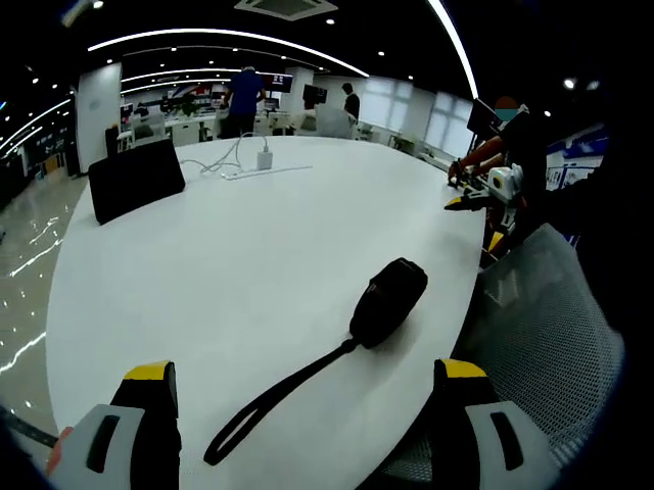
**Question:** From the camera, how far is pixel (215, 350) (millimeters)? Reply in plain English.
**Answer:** The camera sees pixel (215, 350) at a depth of 182 millimetres.

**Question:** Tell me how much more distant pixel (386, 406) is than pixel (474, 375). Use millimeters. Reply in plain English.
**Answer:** The front-to-back separation from pixel (474, 375) back to pixel (386, 406) is 93 millimetres.

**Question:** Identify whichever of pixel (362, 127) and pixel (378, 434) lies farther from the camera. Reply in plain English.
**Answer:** Looking at pixel (362, 127) and pixel (378, 434), the one further back is pixel (362, 127).

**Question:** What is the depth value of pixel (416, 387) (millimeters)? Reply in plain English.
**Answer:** Pixel (416, 387) lies at roughly 181 millimetres from the camera.

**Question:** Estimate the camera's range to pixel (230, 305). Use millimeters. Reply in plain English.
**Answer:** The depth of pixel (230, 305) is 228 millimetres.

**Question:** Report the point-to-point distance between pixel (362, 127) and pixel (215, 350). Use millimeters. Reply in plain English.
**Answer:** From pixel (362, 127) to pixel (215, 350) it is 5874 millimetres.

